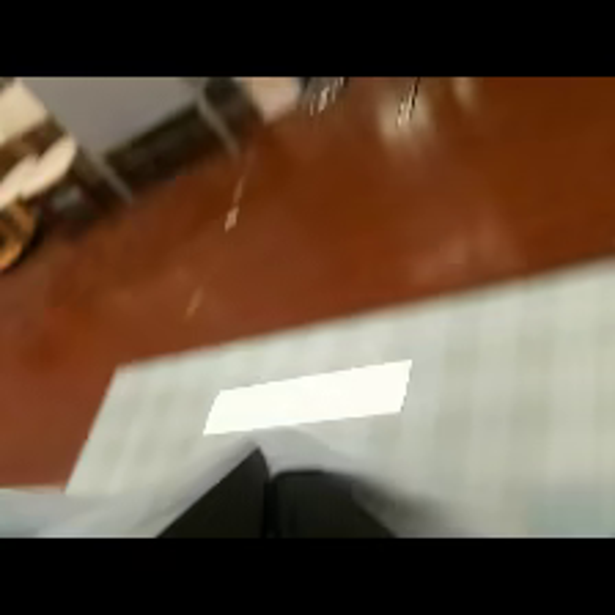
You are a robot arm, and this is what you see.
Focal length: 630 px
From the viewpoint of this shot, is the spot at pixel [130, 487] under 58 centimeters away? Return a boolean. false
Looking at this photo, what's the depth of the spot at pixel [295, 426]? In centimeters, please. It's roughly 77.8 centimeters from the lens.
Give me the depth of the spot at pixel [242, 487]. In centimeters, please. 16.0 centimeters or so.
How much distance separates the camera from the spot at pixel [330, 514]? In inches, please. Estimated at 5.6 inches.
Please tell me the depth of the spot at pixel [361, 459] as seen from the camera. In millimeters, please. It's about 691 millimeters away.
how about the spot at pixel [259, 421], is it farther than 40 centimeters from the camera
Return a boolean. true
